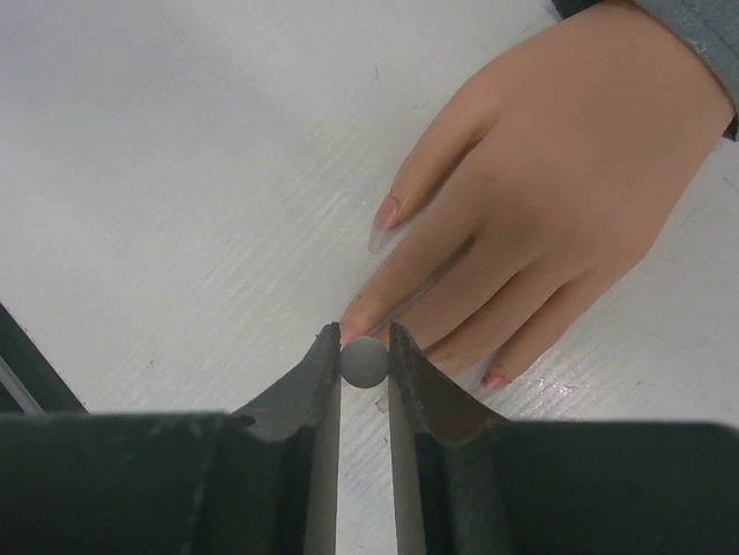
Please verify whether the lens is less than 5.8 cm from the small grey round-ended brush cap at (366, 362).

No.

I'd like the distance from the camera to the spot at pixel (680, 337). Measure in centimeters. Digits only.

16.8

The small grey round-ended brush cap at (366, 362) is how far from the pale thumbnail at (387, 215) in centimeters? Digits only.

6.7

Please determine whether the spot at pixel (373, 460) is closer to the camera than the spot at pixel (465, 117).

No.

